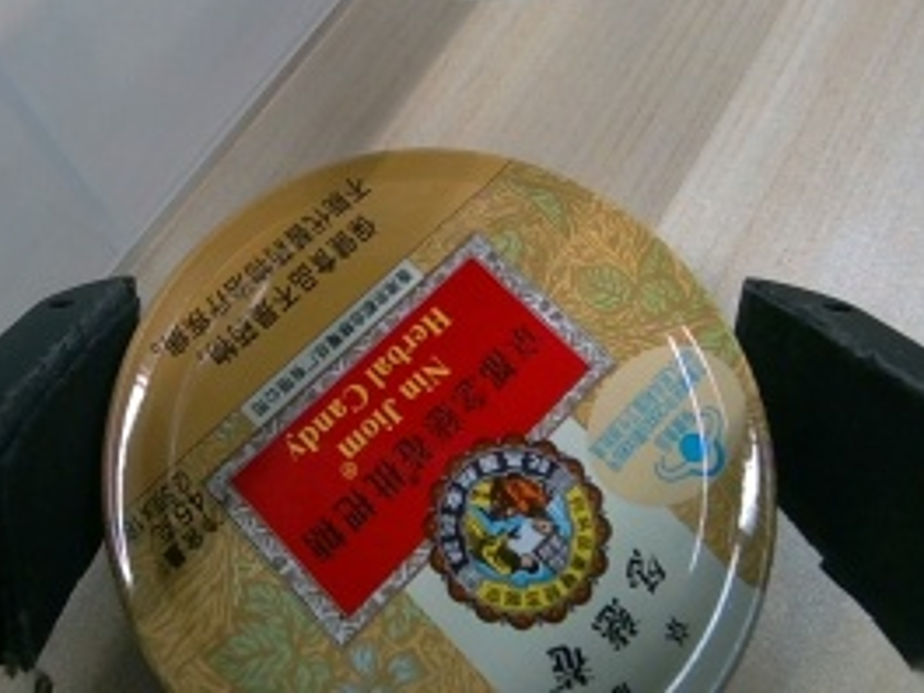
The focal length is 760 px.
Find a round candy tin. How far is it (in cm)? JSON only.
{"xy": [442, 488], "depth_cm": 7.9}
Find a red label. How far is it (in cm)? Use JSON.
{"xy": [474, 369], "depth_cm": 8.3}
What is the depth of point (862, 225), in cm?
11.5
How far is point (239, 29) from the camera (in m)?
0.127
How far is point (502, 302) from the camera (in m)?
0.086
